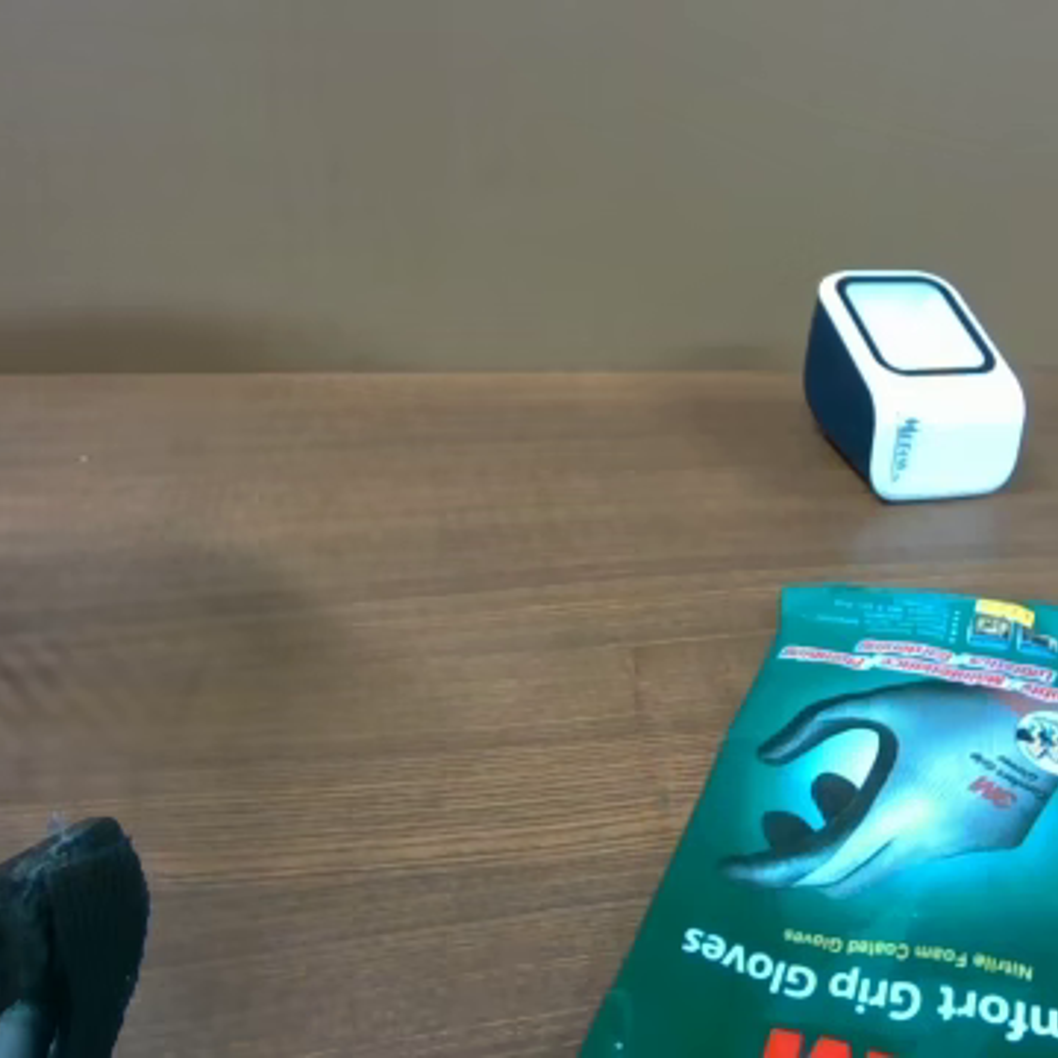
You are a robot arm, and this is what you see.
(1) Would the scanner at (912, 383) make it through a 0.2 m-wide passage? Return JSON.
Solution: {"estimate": true}
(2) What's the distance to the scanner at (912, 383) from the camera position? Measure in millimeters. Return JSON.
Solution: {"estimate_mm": 480}
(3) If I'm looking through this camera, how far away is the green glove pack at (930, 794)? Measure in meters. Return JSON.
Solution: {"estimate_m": 0.289}
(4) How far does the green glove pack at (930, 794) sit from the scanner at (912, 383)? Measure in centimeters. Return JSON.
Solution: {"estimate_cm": 25.0}
